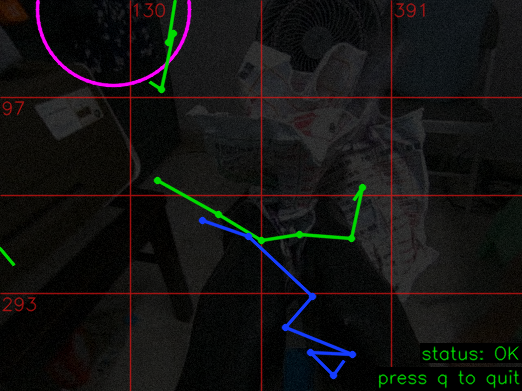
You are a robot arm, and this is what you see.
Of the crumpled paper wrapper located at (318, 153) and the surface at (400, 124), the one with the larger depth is the surface at (400, 124).
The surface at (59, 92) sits 456 mm from the camera.
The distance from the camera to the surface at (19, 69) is 504 mm.
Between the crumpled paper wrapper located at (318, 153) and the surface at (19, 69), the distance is 605 mm.
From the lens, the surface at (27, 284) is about 497 mm away.
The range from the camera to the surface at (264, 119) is 65 mm.
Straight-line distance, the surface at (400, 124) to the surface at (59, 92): 492 mm.
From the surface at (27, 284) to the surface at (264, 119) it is 575 mm.
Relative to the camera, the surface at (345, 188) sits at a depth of 102 mm.
